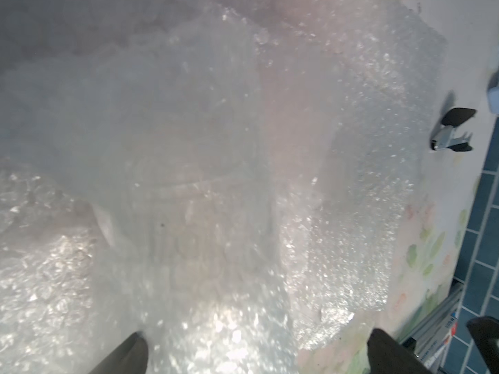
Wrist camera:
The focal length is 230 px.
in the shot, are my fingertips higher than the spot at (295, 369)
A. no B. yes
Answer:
B. yes
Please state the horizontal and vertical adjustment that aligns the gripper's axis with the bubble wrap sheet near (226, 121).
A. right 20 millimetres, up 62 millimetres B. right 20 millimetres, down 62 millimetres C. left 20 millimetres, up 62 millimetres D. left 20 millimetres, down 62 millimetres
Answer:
C. left 20 millimetres, up 62 millimetres
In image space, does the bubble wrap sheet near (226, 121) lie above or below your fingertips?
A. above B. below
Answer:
A. above
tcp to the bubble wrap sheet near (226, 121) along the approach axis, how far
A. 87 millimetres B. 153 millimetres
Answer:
A. 87 millimetres
